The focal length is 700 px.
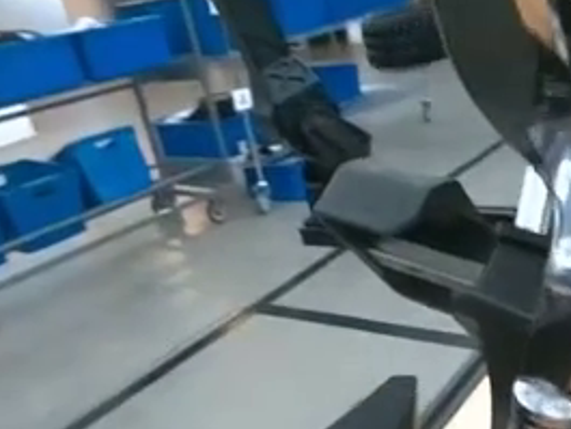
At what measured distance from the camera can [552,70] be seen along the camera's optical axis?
92 millimetres

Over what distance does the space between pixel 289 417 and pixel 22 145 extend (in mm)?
1958

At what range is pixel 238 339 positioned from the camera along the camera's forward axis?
2.31m

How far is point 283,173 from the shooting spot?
339.2 centimetres

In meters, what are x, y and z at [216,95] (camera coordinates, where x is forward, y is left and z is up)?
(3.362, 0.287, 0.532)

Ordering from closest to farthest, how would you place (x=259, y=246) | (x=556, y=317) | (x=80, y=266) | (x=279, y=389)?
(x=556, y=317) → (x=279, y=389) → (x=259, y=246) → (x=80, y=266)

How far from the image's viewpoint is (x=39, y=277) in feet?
11.03

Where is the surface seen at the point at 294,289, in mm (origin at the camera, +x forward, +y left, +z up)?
(2595, -41, -278)

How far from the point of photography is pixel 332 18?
318.4 cm

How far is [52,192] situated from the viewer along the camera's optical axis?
9.669 feet

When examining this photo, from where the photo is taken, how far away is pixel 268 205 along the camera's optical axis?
3.62 m

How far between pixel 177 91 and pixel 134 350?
60.74 inches

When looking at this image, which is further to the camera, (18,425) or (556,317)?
(18,425)

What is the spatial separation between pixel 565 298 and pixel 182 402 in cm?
203.1

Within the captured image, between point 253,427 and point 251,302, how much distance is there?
757mm

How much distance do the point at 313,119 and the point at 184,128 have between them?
2.81 metres

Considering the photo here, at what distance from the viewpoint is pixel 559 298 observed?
94 millimetres

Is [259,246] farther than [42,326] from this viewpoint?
Yes

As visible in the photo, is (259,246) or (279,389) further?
(259,246)

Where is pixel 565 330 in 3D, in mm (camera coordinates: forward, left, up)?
(94, -40, -17)

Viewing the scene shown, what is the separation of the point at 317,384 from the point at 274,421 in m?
0.18

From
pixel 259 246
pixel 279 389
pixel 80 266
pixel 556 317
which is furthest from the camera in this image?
pixel 80 266

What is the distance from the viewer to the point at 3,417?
7.122 feet
